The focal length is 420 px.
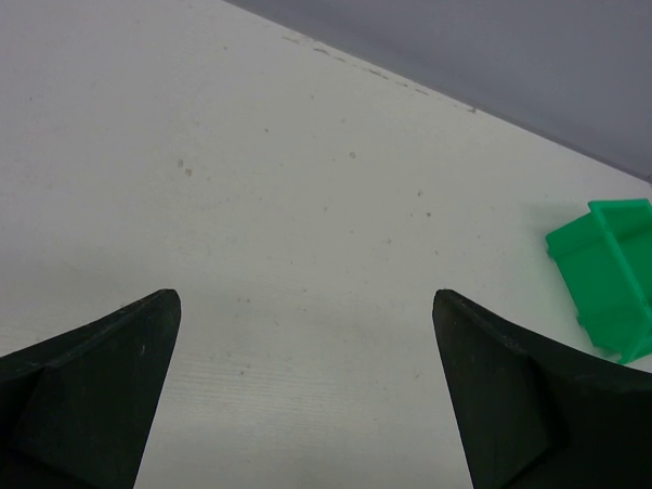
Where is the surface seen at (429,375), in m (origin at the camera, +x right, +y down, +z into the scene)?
(0.097, 0.123, 0.394)

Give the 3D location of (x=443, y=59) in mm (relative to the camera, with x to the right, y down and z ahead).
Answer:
(163, -256, 585)

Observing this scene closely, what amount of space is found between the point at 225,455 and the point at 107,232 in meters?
0.191

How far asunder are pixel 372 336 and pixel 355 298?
38 mm

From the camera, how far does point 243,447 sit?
0.302m

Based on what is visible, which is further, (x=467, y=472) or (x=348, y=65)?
(x=348, y=65)

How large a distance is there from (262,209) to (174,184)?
80mm

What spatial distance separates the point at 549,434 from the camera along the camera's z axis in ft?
0.245

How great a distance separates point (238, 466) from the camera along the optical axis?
295mm

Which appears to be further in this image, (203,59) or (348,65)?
(348,65)

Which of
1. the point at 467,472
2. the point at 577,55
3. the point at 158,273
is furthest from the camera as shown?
the point at 577,55

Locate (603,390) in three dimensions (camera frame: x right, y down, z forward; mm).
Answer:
(40, 21, 60)

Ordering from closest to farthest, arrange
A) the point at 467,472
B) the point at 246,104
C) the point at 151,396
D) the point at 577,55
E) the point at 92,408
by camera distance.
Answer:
the point at 92,408
the point at 151,396
the point at 467,472
the point at 246,104
the point at 577,55

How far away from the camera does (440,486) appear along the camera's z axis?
13.72 inches

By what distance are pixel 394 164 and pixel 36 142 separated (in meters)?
0.353

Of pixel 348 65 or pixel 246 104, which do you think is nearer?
pixel 246 104

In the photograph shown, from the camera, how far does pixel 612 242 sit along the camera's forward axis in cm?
47.6

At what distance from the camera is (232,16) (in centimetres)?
49.1

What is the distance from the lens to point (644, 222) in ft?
1.778

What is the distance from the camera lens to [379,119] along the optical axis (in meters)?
0.520

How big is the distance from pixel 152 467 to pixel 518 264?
0.443 m

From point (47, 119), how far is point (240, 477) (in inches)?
12.71

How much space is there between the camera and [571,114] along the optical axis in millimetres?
657
